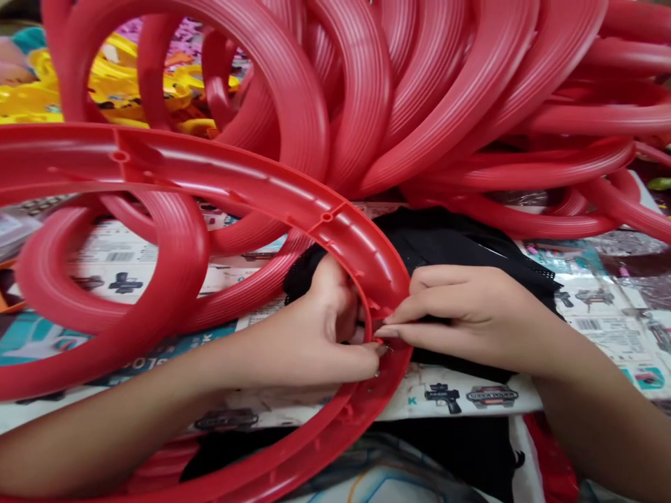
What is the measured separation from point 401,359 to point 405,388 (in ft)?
0.234

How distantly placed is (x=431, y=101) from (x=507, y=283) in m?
0.197

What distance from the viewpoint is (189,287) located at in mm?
237

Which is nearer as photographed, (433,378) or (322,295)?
(322,295)

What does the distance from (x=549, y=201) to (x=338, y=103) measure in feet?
1.100

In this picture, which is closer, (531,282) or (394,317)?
(394,317)

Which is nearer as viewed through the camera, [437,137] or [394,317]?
[394,317]

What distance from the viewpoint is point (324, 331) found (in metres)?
0.135

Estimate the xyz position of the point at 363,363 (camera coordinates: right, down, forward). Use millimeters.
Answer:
(16, 80, 121)

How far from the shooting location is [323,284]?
14.7 cm

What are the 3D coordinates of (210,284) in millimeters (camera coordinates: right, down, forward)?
(-132, 48, 279)

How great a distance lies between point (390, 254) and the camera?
0.151 metres

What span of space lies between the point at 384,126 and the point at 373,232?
131 millimetres

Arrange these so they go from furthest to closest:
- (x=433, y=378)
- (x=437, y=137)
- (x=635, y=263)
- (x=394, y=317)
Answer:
1. (x=635, y=263)
2. (x=433, y=378)
3. (x=437, y=137)
4. (x=394, y=317)

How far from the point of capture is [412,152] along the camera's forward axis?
17.8 centimetres

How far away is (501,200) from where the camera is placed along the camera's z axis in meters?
0.294

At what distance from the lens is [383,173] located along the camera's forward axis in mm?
198

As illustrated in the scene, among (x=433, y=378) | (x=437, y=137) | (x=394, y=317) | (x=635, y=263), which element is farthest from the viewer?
(x=635, y=263)

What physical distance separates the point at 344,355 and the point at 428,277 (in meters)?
0.074

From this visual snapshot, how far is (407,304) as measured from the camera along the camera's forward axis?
128mm

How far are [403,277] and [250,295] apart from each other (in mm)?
162

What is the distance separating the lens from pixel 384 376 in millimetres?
160

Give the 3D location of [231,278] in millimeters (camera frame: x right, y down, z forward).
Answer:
(-112, 40, 278)
